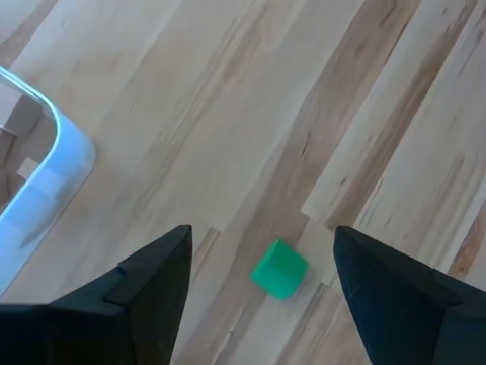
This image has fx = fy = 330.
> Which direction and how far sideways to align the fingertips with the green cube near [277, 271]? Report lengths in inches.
0.7in to the right
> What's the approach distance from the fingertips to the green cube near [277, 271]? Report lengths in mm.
117mm
